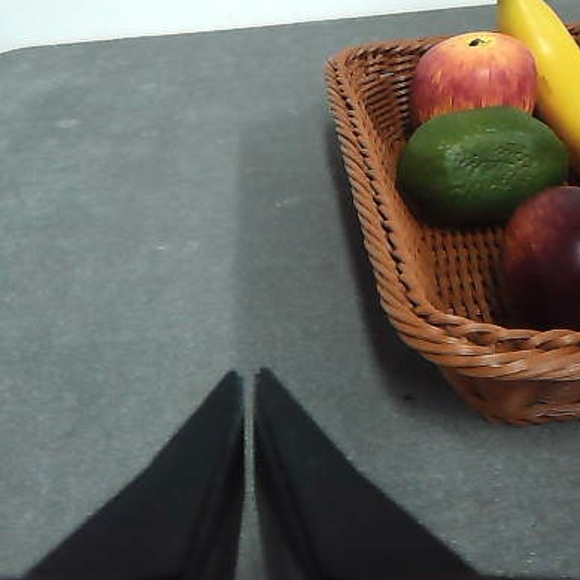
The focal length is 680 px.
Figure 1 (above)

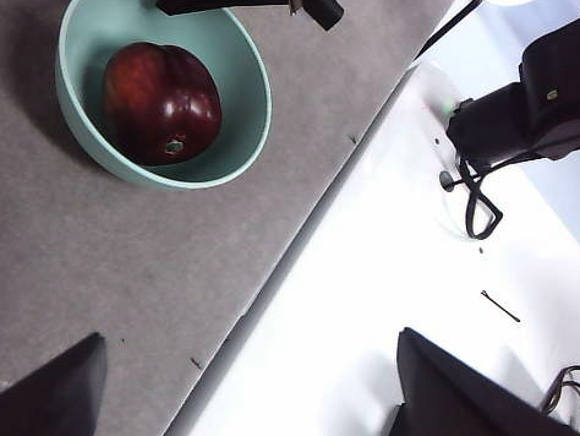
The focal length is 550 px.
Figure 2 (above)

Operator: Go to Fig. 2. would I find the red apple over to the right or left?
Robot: Left.
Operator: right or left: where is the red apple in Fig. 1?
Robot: Right.
